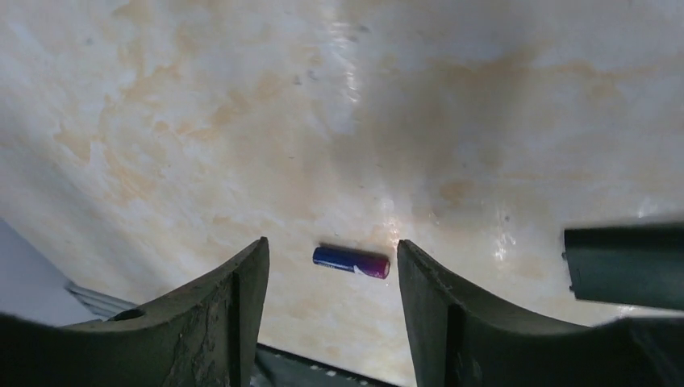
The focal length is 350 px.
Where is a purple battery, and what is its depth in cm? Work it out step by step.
Pixel: (360, 262)
Opposite edges: (314, 252), (389, 268)
Apparent size = √((389 - 314)² + (268 - 252)²) = 77 px
Actual size ≈ 4.4 cm
Depth = focal length × actual size / apparent size = 350 × 4.4 / 77 = 20.0 cm
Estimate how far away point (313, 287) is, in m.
0.241
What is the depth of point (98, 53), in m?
0.174
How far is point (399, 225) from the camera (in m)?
0.167
